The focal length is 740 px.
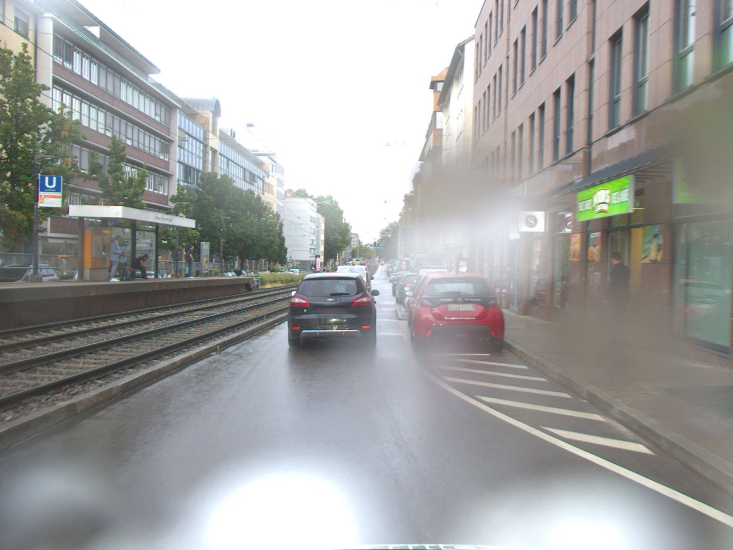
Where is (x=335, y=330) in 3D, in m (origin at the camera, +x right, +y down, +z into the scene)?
(-0.58, 0.99, 13.94)

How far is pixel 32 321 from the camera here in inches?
848

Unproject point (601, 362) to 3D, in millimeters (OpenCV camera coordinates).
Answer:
(3651, 1296, 11384)

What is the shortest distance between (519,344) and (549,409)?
6.14 metres

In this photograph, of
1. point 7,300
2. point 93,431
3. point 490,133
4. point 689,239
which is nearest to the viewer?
point 93,431

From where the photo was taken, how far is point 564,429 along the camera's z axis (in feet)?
24.3

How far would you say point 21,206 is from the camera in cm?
3877

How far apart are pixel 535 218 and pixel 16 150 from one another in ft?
90.1

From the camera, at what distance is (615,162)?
15342 mm

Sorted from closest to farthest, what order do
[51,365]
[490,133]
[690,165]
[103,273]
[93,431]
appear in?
[93,431]
[690,165]
[51,365]
[103,273]
[490,133]

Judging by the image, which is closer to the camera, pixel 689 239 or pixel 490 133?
pixel 689 239

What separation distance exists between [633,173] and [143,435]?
28.5 ft

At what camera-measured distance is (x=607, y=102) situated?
16.0 meters

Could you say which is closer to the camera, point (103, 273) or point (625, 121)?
point (625, 121)

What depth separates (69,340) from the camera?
17.6 m

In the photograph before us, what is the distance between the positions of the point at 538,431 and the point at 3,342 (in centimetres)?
1393

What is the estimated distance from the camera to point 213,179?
76.8 meters

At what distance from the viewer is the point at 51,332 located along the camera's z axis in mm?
19675

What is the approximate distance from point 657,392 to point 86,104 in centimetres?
5285

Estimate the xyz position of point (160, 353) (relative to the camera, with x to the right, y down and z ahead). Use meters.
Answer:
(-3.96, 1.43, 14.41)

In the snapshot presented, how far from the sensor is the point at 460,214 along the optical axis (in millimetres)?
48134

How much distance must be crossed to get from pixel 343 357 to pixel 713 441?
27.9 ft

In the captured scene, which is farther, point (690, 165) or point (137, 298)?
point (137, 298)
